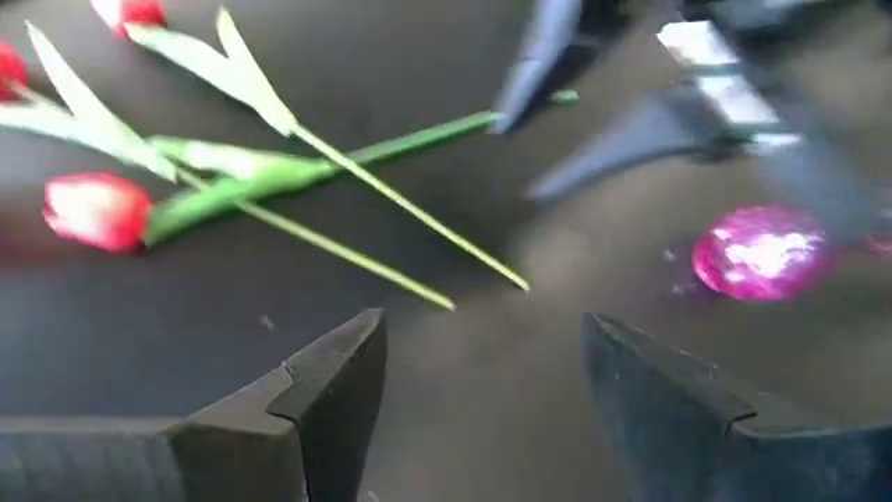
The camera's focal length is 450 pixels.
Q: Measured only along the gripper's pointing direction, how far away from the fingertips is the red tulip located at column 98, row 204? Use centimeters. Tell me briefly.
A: Around 14.7 centimeters to go.
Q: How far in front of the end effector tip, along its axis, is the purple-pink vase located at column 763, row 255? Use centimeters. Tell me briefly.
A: Roughly 16.2 centimeters.
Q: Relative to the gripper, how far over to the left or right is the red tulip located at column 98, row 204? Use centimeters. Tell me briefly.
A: It comes to 20.7 centimeters left.
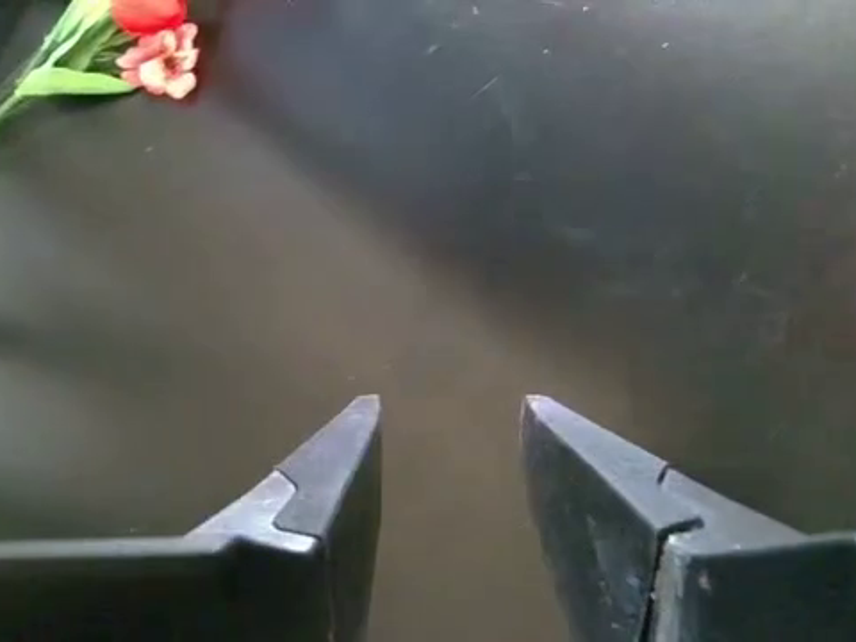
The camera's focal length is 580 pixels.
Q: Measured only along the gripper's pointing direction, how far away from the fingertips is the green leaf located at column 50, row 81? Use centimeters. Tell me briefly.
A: Around 30.5 centimeters to go.
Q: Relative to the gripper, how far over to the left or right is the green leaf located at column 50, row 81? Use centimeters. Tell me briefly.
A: It comes to 24.3 centimeters left.
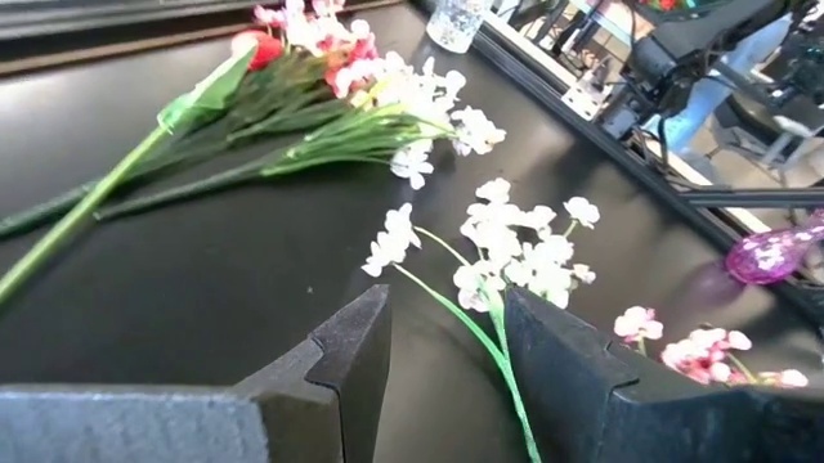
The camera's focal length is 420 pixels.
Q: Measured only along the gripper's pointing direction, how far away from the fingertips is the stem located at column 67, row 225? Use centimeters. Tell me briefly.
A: Around 11.3 centimeters to go.
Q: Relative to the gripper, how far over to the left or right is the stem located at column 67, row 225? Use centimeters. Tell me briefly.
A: It comes to 19.7 centimeters left.
